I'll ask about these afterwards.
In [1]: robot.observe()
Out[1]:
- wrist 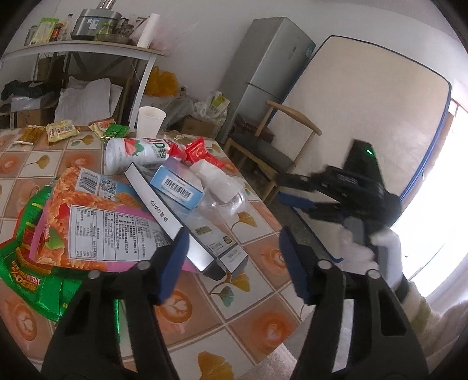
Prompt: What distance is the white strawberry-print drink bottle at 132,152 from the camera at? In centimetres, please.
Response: 27.2

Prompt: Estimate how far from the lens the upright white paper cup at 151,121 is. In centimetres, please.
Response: 37.7

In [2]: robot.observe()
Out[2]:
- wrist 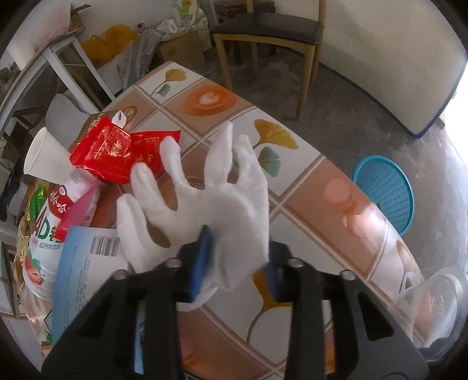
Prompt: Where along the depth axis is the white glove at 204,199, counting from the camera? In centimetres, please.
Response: 12.7

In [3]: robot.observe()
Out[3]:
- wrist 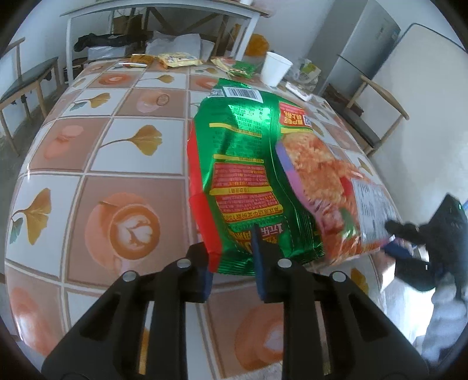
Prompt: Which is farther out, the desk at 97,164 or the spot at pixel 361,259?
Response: spot at pixel 361,259

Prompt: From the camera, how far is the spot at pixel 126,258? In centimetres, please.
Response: 9.8

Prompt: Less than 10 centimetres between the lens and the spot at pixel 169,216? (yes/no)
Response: No.

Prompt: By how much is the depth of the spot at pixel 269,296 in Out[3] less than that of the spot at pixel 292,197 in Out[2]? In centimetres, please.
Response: 7.7

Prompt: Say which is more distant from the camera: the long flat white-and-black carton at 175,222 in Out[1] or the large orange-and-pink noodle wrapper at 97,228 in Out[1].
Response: long flat white-and-black carton

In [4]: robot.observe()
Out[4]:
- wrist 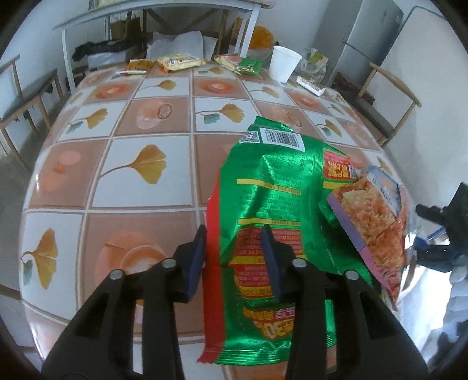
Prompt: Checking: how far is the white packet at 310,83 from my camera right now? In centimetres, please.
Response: 38.3

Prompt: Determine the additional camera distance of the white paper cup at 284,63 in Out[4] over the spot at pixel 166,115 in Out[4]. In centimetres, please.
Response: 12.6

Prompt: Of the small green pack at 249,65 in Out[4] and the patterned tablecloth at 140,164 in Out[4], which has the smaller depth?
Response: patterned tablecloth

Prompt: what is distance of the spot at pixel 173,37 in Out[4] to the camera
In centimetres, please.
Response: 95.9

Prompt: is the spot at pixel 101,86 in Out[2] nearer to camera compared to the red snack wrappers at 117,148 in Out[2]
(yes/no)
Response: No.

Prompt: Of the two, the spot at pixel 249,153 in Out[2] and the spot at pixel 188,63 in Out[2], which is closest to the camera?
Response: spot at pixel 249,153 in Out[2]

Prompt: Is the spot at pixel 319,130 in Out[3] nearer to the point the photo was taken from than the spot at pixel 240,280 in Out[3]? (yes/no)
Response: No.

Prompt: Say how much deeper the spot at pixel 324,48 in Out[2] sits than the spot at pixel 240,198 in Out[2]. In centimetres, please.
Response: 67.7

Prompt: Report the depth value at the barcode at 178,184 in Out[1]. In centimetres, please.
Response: 23.0

